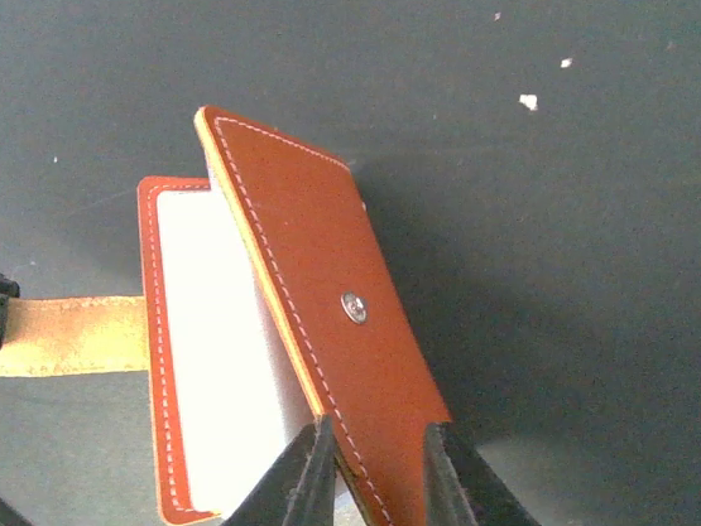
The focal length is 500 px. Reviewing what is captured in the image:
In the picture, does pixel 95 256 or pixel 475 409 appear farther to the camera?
pixel 95 256

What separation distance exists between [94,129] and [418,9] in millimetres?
155

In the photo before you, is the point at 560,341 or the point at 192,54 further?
the point at 192,54

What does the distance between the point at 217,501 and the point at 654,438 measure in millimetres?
123

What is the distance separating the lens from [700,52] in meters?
0.15

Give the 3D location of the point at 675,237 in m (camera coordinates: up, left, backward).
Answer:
(0.008, -0.098, -0.146)

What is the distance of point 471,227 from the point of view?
0.17 m

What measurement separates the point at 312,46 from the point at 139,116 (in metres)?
0.09

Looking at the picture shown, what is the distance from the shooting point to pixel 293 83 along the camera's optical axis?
0.662ft

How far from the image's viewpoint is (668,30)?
0.523 feet

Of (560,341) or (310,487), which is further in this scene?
(560,341)

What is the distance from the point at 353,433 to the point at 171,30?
0.21m

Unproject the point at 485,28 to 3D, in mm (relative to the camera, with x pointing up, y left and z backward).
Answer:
(86, -49, -180)

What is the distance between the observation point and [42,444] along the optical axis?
0.20 metres

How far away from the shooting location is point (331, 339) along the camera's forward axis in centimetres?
11.2

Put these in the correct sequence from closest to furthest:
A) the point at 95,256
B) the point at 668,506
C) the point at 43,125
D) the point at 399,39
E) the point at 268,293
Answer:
the point at 268,293
the point at 668,506
the point at 399,39
the point at 95,256
the point at 43,125

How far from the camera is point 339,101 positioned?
193 millimetres

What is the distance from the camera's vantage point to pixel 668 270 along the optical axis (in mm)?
145

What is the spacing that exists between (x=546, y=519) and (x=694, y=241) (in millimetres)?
94

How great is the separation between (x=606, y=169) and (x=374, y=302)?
87 millimetres

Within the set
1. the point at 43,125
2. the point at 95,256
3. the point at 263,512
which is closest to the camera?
the point at 263,512

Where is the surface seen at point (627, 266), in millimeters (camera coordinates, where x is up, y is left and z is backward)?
(-1, -85, -148)

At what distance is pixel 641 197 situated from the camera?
151 millimetres
